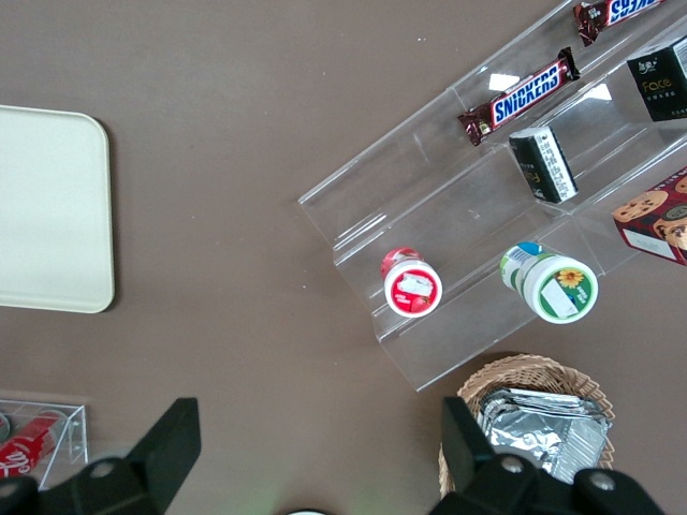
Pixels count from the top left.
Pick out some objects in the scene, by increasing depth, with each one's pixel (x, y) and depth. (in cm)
white green bottle: [559, 289], 32.9 cm
red cookie box: [654, 222], 34.5 cm
small black box: [659, 72], 39.1 cm
white red bottle: [413, 289], 39.4 cm
chocolate candy bar: [539, 156], 39.5 cm
chocolate candy bar: [479, 121], 48.2 cm
silver foil package: [564, 436], 53.4 cm
clear acrylic display shelf: [422, 186], 53.9 cm
red soda can: [34, 441], 54.2 cm
white plastic tray: [56, 248], 55.6 cm
wicker basket: [536, 372], 56.4 cm
clear acrylic display shelf: [70, 456], 62.5 cm

